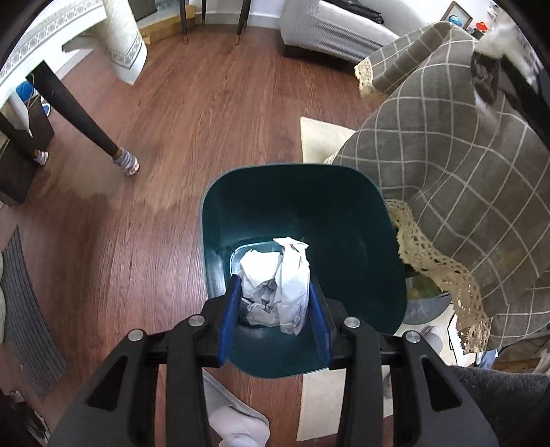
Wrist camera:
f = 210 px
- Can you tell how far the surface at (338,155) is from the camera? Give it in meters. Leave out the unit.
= 0.301
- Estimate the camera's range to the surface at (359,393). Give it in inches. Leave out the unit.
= 1.7
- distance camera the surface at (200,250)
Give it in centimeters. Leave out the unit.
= 47.1
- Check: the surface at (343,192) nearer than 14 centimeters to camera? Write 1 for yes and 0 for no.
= 0
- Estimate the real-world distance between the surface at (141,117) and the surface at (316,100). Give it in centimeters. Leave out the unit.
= 67.4
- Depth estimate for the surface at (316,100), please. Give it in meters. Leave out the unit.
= 0.731
